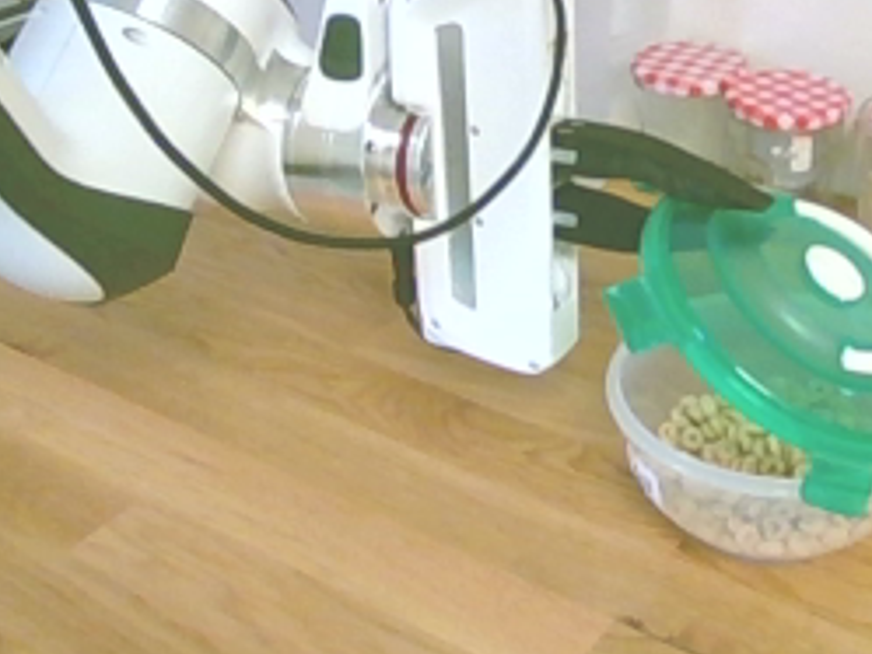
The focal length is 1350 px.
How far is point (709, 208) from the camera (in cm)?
60.4
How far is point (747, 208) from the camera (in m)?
0.582
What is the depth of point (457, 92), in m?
0.612
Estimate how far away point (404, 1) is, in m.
0.592
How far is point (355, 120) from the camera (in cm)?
61.3
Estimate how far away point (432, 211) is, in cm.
64.3
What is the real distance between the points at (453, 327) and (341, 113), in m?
0.120
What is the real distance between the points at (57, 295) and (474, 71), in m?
0.201
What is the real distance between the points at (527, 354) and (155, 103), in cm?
20.6
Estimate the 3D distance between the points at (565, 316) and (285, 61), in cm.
18.1
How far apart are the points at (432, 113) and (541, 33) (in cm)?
7.0
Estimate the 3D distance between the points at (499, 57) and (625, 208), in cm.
8.7
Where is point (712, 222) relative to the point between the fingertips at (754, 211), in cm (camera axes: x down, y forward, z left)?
0.5, -0.2, 1.9
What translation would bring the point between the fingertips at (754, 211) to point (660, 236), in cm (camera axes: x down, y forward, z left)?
1.1, 1.2, 4.1
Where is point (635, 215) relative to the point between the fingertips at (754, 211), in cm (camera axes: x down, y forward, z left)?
0.1, 1.3, 5.2
